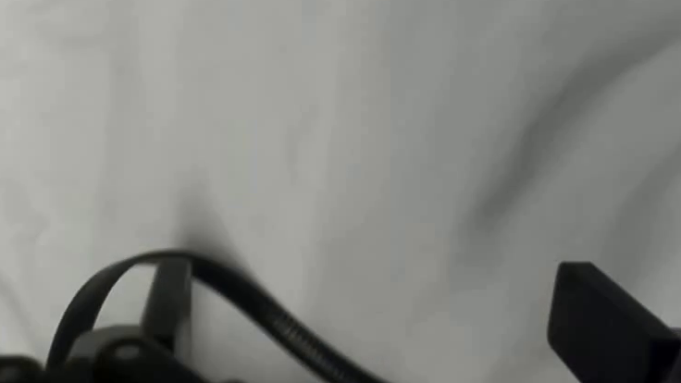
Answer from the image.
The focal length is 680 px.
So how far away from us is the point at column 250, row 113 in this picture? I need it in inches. 12.5 in
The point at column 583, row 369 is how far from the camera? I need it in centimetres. 15.5 cm
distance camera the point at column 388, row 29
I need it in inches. 11.9 in
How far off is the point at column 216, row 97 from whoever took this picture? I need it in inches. 12.5 in
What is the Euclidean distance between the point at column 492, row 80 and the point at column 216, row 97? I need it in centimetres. 12.4 cm
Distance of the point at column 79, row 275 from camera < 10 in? no
